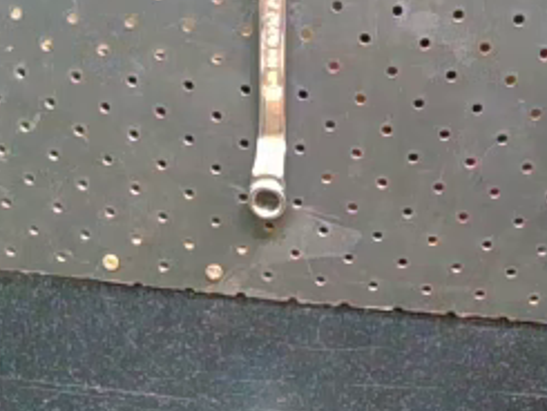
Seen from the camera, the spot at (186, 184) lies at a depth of 35.0 centimeters.
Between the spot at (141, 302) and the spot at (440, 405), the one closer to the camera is the spot at (440, 405).
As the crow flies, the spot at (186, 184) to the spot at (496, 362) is 16.7 centimeters.
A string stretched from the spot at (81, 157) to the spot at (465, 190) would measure 18.2 centimeters.
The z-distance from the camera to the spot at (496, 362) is 32.4 centimeters.
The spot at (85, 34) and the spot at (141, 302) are 13.0 centimeters apart.
